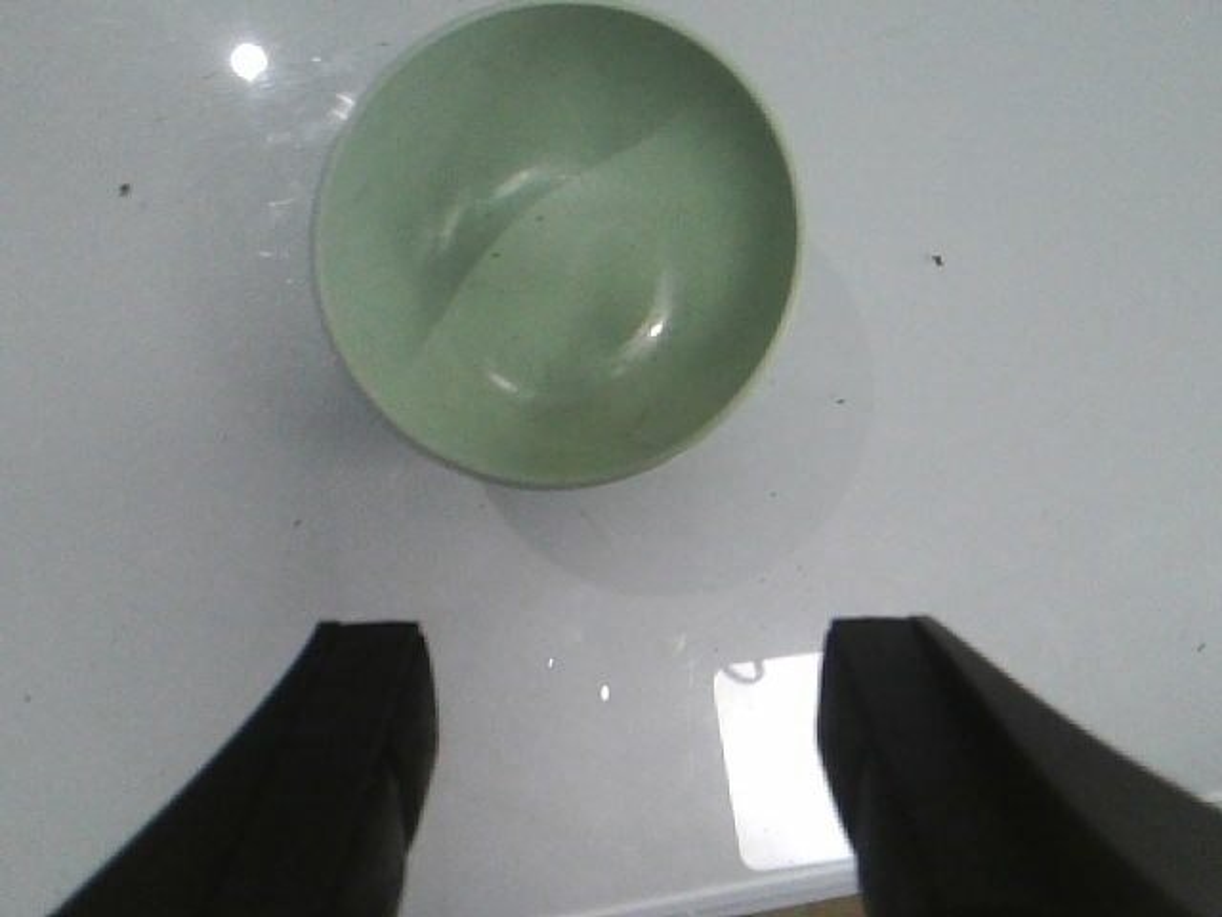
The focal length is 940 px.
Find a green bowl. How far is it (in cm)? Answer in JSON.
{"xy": [558, 214], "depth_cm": 32.1}
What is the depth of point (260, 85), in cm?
32.8
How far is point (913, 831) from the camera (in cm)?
8.0
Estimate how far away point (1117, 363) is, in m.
0.313
